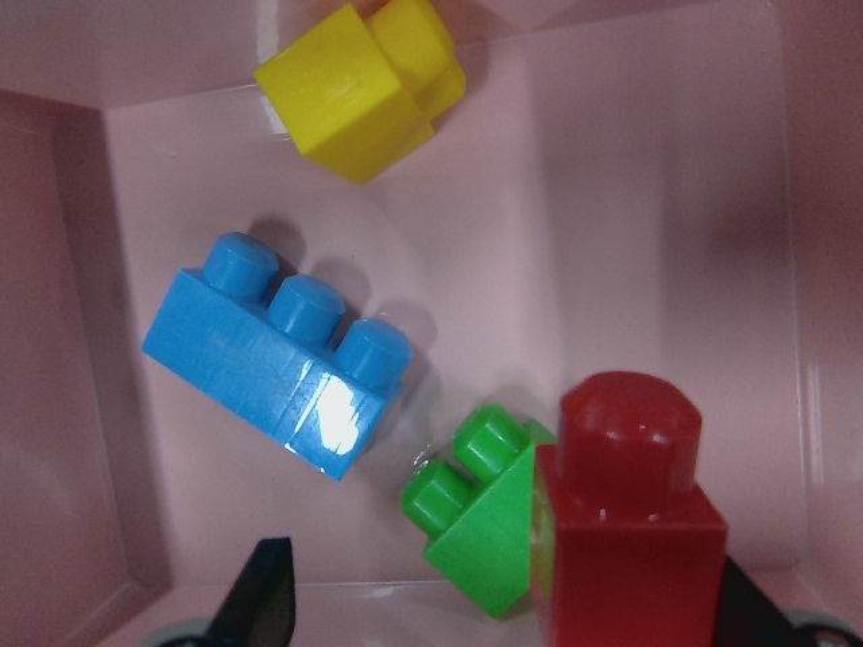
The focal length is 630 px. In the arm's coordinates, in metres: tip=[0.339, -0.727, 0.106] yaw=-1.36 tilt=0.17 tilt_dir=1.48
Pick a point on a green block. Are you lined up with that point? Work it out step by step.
Green block: at (471, 514)
Spot straight below the gripper: (499, 468)
Error right in the picture ≈ -0.011 m
Error up in the picture ≈ -0.018 m
Picture right, in the arm's axes = (cos(yaw), sin(yaw)) = (cos(-1.36), sin(-1.36)) = (0.209, -0.978)
Picture up, in the arm's axes = (-sin(yaw), cos(yaw)) = (0.978, 0.209)
Move = error right · picture right + error up · picture up = -0.011 · (0.209, -0.978) + (-0.018) · (0.978, 0.209) = (-0.020, 0.007) m
Target = tip + move = (0.339, -0.727) + (-0.020, 0.007) = (0.319, -0.720) m
Distance to move = √((-0.020)² + 0.007²) = 0.021 m
Lined up (within 0.02 m)? 0.021 ≥ 0.02, so no
